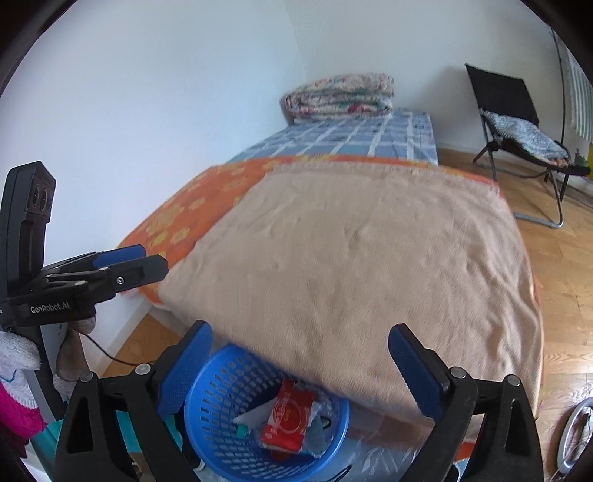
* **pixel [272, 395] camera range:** 46.7 cm
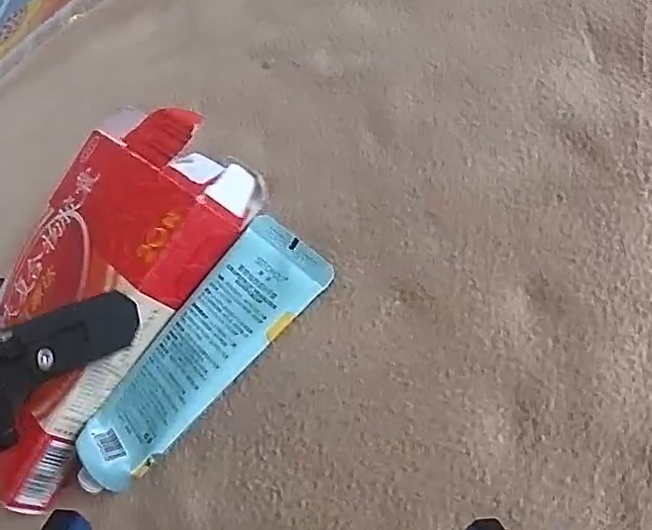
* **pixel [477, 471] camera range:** 14.2 cm
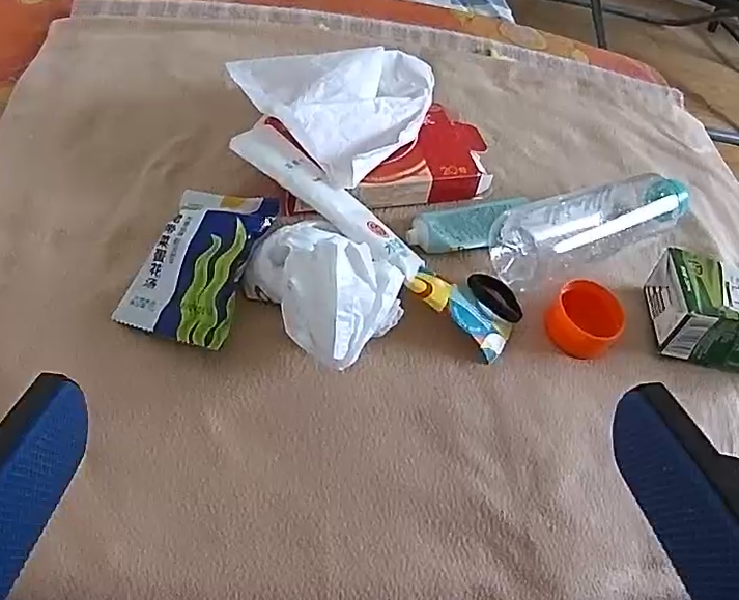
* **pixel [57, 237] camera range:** 35.0 cm
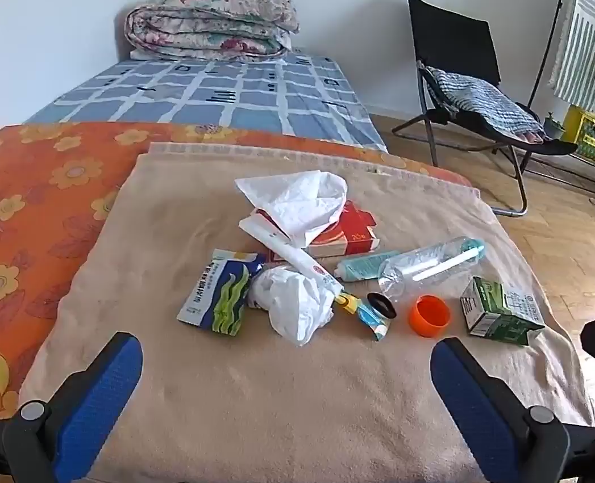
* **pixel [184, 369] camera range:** 29.3 cm
